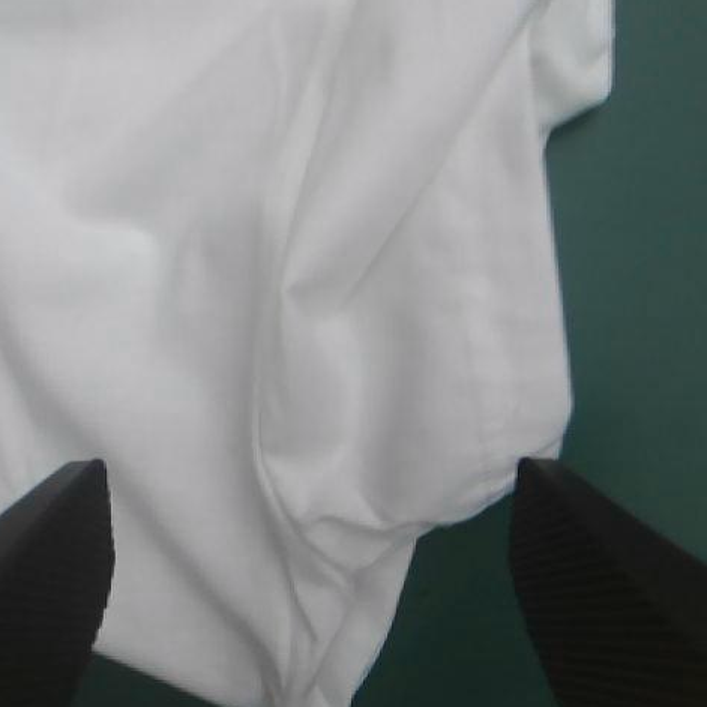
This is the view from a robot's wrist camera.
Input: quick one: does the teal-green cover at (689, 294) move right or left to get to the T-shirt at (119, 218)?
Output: Left
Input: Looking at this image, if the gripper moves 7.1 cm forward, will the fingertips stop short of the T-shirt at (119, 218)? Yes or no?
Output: Yes
